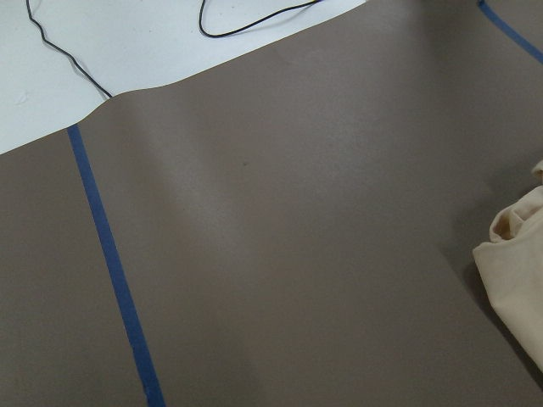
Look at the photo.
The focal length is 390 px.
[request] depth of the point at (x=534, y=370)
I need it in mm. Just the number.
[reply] 232
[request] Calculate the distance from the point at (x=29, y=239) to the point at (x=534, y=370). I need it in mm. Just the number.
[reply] 357
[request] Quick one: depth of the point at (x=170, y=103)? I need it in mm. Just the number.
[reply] 358
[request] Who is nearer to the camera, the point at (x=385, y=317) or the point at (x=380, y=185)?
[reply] point at (x=385, y=317)
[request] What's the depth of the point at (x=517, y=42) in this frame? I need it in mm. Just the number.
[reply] 357
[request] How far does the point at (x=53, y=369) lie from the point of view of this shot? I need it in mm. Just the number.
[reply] 255
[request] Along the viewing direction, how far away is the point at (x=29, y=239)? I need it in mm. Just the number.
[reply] 303
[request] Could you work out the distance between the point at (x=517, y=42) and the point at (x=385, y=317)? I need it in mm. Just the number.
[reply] 286
